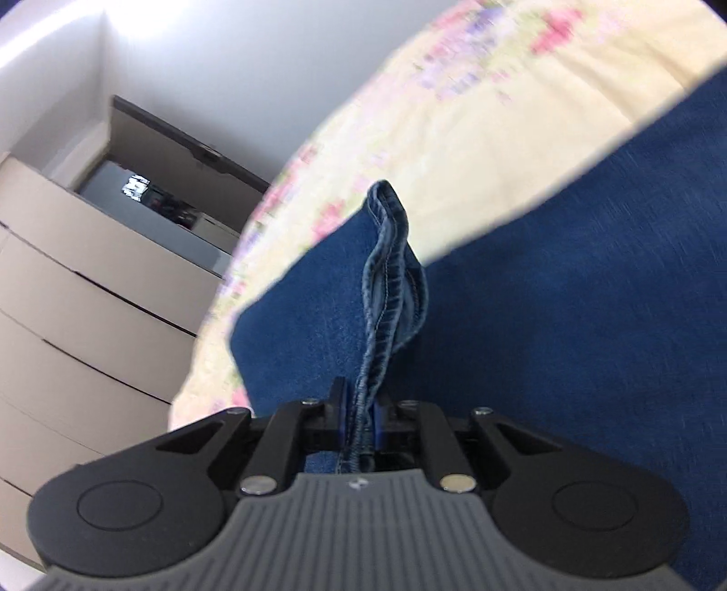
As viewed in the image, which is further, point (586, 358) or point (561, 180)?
point (561, 180)

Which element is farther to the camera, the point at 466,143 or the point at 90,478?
the point at 466,143

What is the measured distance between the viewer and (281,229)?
0.793 meters

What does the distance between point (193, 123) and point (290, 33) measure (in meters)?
1.210

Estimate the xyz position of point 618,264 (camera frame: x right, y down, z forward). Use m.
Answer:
(0.141, -0.022, 0.147)

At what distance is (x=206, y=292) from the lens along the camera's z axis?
7.116 ft

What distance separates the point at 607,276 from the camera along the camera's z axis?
0.151 meters

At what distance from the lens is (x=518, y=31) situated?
33.6 centimetres

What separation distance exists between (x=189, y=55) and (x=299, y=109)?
974 mm

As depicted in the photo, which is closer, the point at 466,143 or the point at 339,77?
the point at 466,143

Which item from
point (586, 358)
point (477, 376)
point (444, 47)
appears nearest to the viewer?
point (586, 358)

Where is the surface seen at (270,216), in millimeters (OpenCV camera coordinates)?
(-273, -273, 1006)

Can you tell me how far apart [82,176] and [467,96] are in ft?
11.205

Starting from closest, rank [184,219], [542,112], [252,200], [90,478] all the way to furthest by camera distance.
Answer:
[90,478], [542,112], [252,200], [184,219]

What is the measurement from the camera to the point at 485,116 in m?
0.326

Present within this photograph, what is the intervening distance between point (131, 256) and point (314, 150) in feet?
5.242

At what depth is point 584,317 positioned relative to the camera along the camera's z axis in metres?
0.153

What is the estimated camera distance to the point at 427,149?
0.399m

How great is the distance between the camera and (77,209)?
1622 mm

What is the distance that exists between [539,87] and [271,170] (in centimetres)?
270.6

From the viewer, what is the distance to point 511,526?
0.046m

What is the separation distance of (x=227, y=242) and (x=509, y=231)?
4.785 m

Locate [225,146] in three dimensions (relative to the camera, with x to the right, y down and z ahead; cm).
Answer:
(-111.0, -132.2, 248.5)
